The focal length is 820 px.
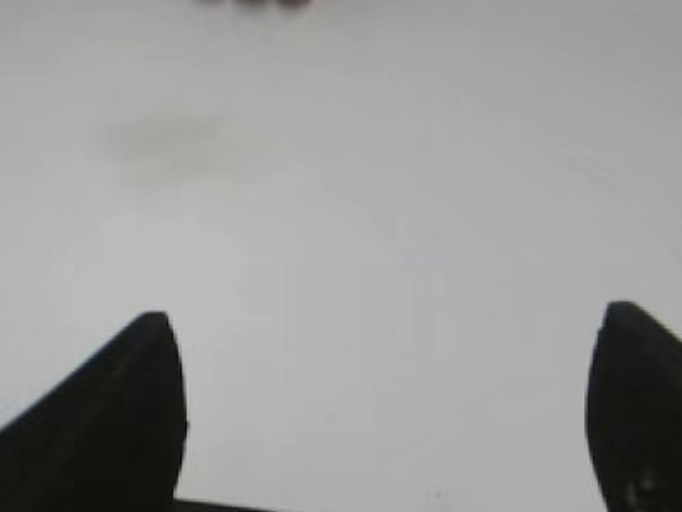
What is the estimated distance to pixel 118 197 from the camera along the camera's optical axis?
1.117 ft

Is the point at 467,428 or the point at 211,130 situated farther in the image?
the point at 211,130

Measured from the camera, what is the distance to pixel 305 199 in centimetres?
33.8

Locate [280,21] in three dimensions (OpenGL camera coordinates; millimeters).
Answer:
(-27, 105, -367)

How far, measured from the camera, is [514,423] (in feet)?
1.007

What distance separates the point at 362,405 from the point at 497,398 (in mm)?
50

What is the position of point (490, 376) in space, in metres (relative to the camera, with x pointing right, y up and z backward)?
(0.057, -0.046, -0.313)

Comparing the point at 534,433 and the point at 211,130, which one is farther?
the point at 211,130

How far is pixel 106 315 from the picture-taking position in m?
0.325

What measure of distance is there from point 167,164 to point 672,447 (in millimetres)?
282

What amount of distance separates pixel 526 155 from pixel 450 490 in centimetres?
13.8

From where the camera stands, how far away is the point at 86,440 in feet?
0.294

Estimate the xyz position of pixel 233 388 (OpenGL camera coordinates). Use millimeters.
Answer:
(-40, -49, -314)

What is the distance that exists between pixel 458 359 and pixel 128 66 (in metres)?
0.188

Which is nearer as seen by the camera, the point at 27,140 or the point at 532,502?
the point at 532,502

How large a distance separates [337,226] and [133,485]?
0.771ft

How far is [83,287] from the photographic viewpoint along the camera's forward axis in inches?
12.95

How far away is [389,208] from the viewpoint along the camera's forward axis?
1.103ft

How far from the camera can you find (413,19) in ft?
1.201

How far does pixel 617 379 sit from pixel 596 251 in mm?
230

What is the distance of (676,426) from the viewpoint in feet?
0.297
